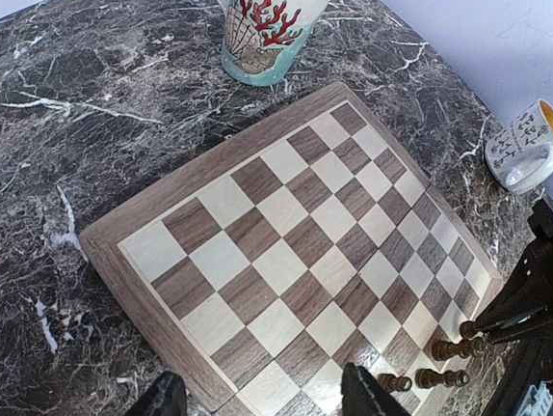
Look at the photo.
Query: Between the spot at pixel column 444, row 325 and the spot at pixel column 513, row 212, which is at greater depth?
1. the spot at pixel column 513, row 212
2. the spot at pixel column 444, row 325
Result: 1.
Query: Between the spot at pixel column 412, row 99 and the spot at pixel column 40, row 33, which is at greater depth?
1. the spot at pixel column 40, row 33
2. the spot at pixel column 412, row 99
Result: 2.
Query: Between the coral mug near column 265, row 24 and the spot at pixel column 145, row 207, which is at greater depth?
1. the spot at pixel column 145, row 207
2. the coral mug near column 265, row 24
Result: 2.
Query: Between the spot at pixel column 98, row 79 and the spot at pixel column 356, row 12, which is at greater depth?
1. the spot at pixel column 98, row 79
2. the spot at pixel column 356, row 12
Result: 2.
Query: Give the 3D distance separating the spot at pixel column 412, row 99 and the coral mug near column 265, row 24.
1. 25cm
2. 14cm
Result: 1.
